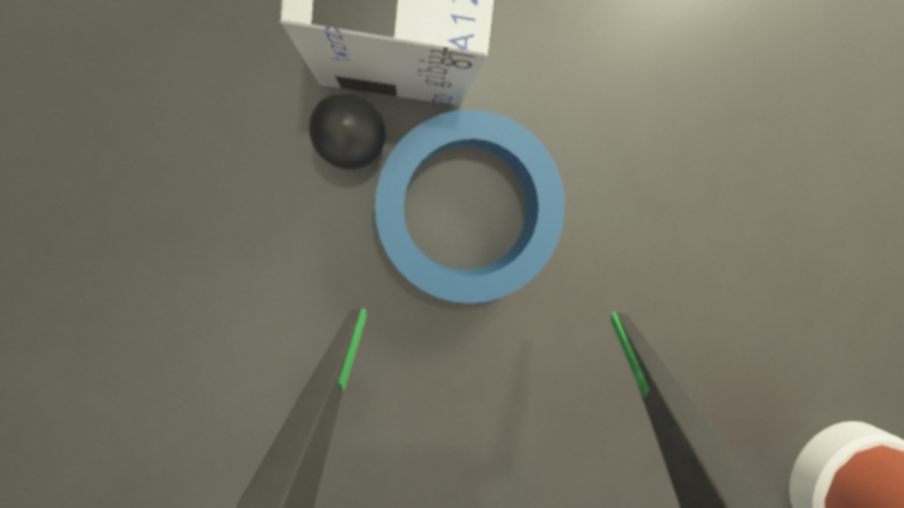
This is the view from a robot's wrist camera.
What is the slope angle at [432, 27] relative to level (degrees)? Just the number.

0

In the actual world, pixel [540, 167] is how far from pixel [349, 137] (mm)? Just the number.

104

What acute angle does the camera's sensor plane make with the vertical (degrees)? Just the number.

81

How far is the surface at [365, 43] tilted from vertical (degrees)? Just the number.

1

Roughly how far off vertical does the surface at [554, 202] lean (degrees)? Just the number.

90

